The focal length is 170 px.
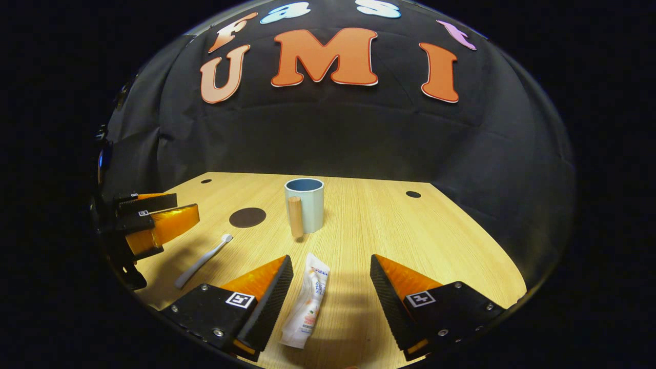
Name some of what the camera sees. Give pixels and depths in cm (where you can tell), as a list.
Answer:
- cup (306, 205): 28.9 cm
- toothbrush (202, 260): 21.3 cm
- coaster (247, 217): 36.1 cm
- white toothpaste tube (308, 303)
- wooden desktop (409, 241): 29.0 cm

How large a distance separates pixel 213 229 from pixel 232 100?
0.605 meters

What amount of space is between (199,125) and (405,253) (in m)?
0.935

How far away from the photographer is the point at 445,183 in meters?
0.578

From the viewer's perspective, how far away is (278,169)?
68.3 cm

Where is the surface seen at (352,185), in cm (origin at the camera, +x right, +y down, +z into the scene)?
(9.1, -5.7, 55.9)

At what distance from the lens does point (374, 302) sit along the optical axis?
17.8 centimetres

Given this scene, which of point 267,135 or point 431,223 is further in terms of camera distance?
point 267,135

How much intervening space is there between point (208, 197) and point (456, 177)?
37.14 inches

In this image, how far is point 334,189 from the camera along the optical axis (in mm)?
527

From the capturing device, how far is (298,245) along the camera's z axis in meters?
0.285

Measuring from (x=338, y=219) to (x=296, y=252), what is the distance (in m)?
0.135

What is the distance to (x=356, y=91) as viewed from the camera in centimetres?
44.6

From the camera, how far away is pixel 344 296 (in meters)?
0.190

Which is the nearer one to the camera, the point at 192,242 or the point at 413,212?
the point at 192,242

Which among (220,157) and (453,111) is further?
(220,157)

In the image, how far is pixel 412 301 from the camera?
67 millimetres

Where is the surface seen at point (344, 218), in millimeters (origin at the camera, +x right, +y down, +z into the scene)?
(43, 44, 371)
